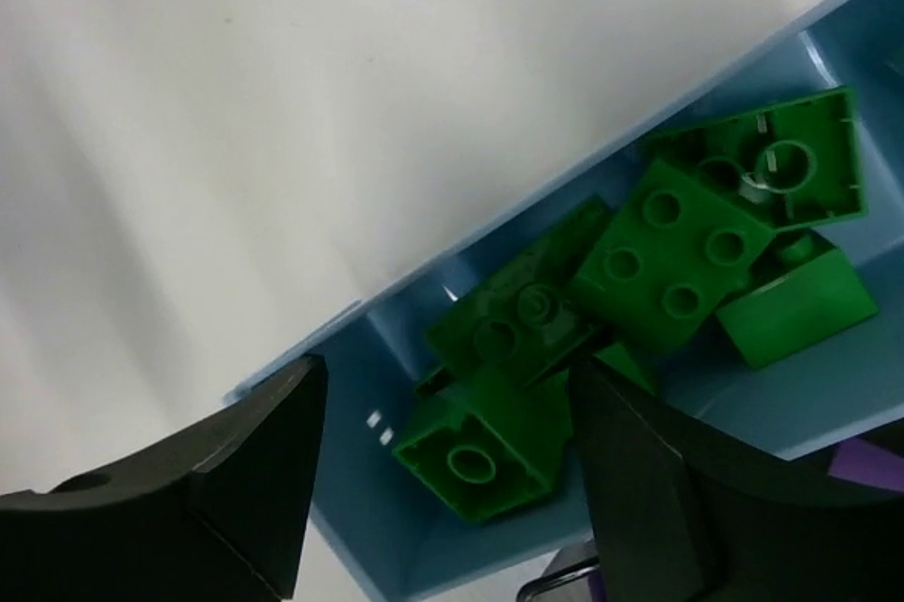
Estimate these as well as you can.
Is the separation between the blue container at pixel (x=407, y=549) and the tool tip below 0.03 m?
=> nope
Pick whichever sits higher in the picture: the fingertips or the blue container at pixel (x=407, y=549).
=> the fingertips
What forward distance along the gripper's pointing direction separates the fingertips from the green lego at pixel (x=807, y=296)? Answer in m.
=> ~0.012 m
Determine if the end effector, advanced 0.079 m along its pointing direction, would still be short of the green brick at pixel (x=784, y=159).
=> nope
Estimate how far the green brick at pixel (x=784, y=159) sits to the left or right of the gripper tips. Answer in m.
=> 0.087 m to the right
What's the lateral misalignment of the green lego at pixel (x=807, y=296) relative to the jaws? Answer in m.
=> 0.090 m to the right
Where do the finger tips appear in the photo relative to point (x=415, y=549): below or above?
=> above
